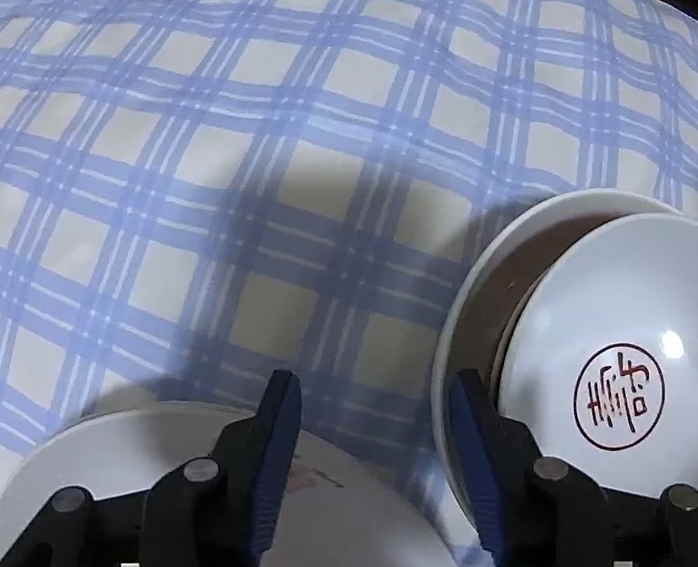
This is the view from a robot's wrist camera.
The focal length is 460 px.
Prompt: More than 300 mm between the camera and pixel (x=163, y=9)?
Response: No

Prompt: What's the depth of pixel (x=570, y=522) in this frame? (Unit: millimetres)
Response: 61

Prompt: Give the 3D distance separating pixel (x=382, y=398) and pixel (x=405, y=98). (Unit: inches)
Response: 5.3

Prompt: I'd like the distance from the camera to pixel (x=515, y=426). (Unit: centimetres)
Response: 8.9

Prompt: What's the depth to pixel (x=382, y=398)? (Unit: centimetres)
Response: 17.0

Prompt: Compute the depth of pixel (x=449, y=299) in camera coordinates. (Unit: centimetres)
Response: 17.9

